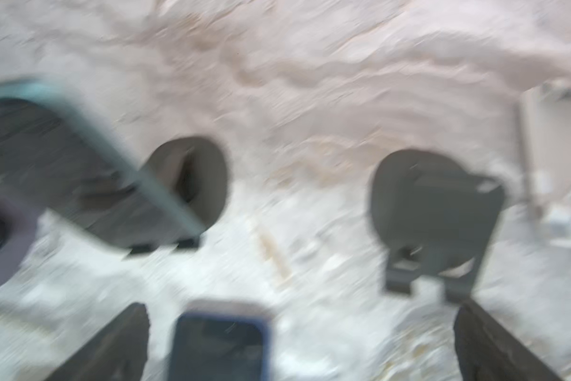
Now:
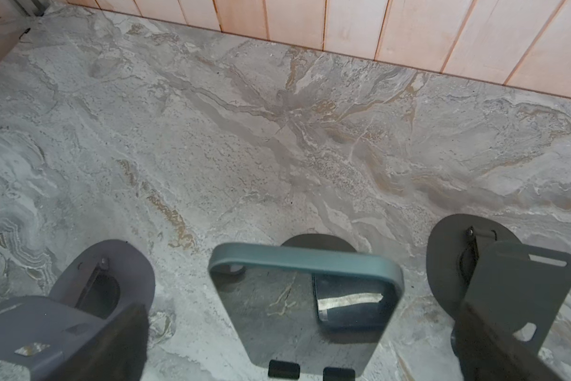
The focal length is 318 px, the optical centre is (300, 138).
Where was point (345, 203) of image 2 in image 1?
[209, 105]
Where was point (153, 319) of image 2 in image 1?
[39, 242]
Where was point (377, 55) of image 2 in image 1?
out of view
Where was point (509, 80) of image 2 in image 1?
out of view
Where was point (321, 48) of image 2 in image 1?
out of view
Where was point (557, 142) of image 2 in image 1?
[413, 1]
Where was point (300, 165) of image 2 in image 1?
[166, 81]
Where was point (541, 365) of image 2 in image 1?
on the gripper
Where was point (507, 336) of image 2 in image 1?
on the gripper
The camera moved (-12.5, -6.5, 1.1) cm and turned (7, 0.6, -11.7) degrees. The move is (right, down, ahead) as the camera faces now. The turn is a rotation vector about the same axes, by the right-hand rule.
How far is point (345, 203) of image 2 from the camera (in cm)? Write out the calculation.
In image 1: (209, 105)
Lens distortion: small
Corrected for the turn = (209, 105) rotated by (-7, -0.6, 11.7) degrees = (211, 126)
Parallax in x = 211 - 345 = -134 px
Pixels from centre = 211 - 300 = -89 px
Depth = (focal length * move right - pixels from centre * move ahead) / parallax = (318 * (-12.5) - (-89) * 1.1) / (-134) = (-3975 - (-97.9)) / (-134) = -3877.1 / (-134) = 28.9 cm
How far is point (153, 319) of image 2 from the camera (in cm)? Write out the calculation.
In image 1: (39, 242)
Lens distortion: small, but non-square pixels can throw off triangulation
Depth: about 24.9 cm
